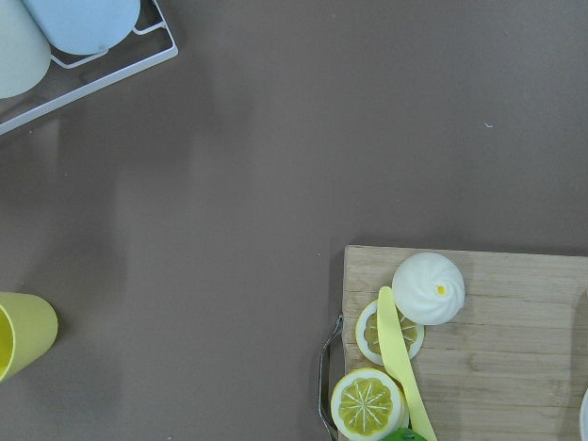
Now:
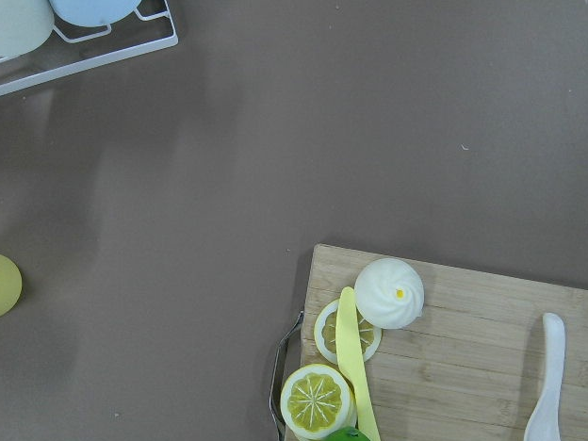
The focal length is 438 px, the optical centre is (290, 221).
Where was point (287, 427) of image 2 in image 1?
[340, 433]
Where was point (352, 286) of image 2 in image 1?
[390, 286]
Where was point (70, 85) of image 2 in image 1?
[75, 112]
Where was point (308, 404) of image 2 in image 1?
[359, 409]
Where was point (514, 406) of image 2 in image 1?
[566, 386]
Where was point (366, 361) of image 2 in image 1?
[411, 359]
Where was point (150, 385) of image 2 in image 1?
[198, 406]
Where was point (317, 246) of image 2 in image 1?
[347, 248]
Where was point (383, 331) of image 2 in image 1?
[425, 327]
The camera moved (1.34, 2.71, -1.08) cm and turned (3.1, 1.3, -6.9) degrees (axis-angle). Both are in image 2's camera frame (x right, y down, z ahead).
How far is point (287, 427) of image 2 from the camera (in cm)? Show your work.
Same point in image 1: (340, 433)
Lens distortion: small
With the camera's turn undone = (340, 433) rotated by (-3.1, -1.3, 6.9) degrees = (303, 467)
Disparity in y = 467 − 427 = 40 px
Pixels from centre = 467 − 221 = 246 px
Depth = (focal length × move down − pixels from centre × move ahead) / disparity = (438 × 2.71 − 246 × (-1.08)) / 40 = (1186.98 − (-265.68)) / 40 = 1452.66 / 40 = 36.3 cm
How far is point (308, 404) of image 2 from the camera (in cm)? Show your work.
Same point in image 1: (359, 409)
Lens distortion: small
With the camera's turn undone = (359, 409) rotated by (-3.1, -1.3, 6.9) degrees = (325, 444)
Disparity in y = 444 − 404 = 40 px
Pixels from centre = 444 − 221 = 223 px
Depth = (focal length × move down − pixels from centre × move ahead) / disparity = (438 × 2.71 − 223 × (-1.08)) / 40 = (1186.98 − (-240.84)) / 40 = 1427.82 / 40 = 35.7 cm
